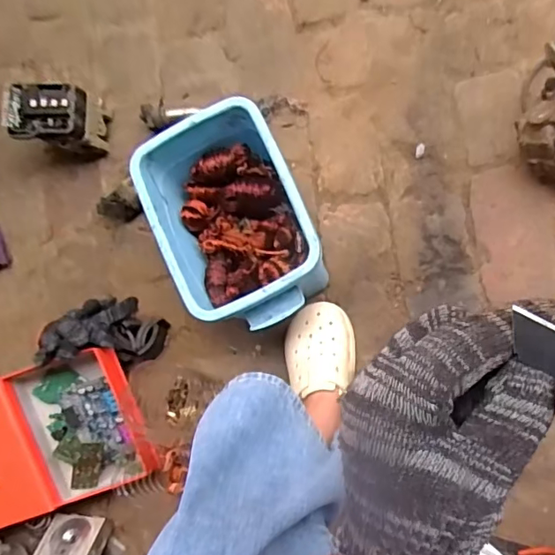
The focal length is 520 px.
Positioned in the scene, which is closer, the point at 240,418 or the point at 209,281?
the point at 240,418

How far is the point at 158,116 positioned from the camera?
968 mm

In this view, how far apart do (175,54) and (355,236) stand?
440mm

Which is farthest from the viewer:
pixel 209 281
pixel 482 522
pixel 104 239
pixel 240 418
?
pixel 104 239

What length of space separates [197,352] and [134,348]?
92 mm

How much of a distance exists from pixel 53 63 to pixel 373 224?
2.052 feet

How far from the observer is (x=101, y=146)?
990mm

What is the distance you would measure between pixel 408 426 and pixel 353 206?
0.708m

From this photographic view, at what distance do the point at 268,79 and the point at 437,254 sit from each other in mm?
402

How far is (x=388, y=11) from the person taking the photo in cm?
90.8

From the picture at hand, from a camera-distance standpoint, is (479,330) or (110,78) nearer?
(479,330)

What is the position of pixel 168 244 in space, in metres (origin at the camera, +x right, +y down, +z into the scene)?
(-0.134, -0.033, 0.764)

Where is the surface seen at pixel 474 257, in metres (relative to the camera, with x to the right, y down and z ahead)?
(0.299, -0.030, 0.758)

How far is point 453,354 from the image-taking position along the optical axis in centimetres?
17.9

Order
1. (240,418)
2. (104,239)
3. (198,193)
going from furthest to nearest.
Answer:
(104,239) > (198,193) > (240,418)

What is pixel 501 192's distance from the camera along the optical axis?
2.548 feet

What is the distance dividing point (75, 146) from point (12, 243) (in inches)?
7.93

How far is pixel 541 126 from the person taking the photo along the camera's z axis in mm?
687

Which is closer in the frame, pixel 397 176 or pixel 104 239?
pixel 397 176

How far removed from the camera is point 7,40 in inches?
44.22

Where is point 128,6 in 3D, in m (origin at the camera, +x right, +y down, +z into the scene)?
(-0.225, -0.432, 1.062)

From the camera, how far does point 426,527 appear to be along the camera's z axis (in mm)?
172

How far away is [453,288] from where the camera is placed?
75.8cm
